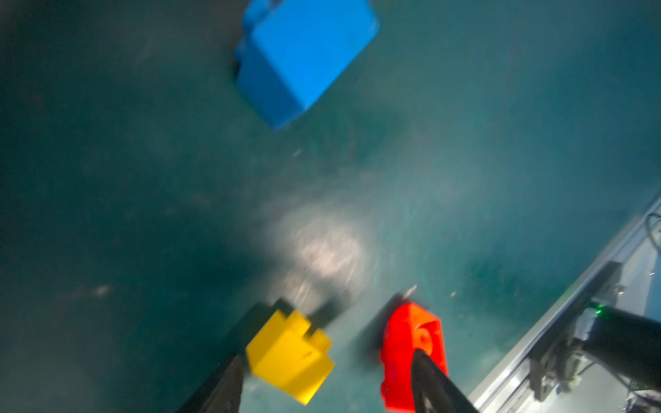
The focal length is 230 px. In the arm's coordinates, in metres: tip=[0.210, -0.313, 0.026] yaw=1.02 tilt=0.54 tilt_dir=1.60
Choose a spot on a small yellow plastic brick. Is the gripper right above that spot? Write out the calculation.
Small yellow plastic brick: pixel (289, 357)
Going straight down, the gripper lands at: (321, 351)
Offset right in the picture ≈ -0.013 m
Offset up in the picture ≈ 0.002 m
Picture right, in the arm's axes = (cos(yaw), sin(yaw)) = (cos(1.02), sin(1.02)) = (0.523, 0.852)
Picture up, in the arm's axes = (-sin(yaw), cos(yaw)) = (-0.852, 0.523)
Move = offset right × picture right + offset up × picture up = -0.013 × (0.523, 0.852) + 0.002 × (-0.852, 0.523) = (-0.009, -0.010) m
Goal = tip + move = (0.210, -0.313) + (-0.009, -0.010) = (0.201, -0.323) m
Distance to move = √((-0.009)² + (-0.010)²) = 0.013 m
Lined up (within 0.02 m)? 0.013 < 0.02, so yes
